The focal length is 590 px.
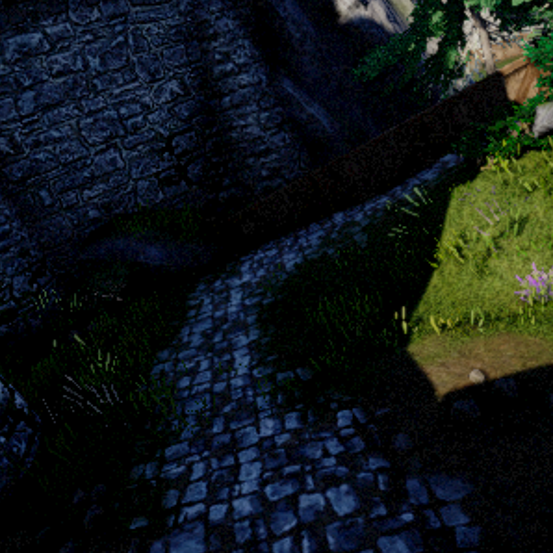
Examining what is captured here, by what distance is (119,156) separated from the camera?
15.7 m

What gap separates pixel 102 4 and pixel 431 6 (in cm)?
832

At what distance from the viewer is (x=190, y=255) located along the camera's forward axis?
49.2 ft

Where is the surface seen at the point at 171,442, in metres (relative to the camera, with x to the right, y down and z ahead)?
(-1.46, 2.25, 8.08)

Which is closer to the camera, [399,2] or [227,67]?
[227,67]

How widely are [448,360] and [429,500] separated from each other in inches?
97.4

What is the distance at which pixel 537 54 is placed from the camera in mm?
10426

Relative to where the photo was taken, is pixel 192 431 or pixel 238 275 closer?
pixel 192 431

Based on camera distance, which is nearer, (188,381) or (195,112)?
(188,381)

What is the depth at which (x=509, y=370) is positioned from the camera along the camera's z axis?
7.65m

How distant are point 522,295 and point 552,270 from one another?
0.72 meters

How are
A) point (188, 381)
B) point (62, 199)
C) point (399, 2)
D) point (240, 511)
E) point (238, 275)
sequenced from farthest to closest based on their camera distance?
point (399, 2) > point (62, 199) > point (238, 275) > point (188, 381) > point (240, 511)

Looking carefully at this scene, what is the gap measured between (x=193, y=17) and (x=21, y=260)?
8.30m

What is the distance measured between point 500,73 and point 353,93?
4513mm

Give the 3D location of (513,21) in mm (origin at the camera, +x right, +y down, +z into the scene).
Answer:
(5459, -5982, 14140)

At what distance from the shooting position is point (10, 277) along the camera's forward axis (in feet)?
42.8

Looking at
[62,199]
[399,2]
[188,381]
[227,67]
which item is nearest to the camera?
[188,381]

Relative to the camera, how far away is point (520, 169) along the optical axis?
10.2m

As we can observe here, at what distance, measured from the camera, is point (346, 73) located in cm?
1795

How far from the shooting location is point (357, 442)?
23.4 feet

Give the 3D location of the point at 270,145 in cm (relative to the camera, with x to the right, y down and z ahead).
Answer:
(-24, -372, 1671)

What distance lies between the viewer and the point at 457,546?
552cm

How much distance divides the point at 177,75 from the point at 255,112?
241 centimetres
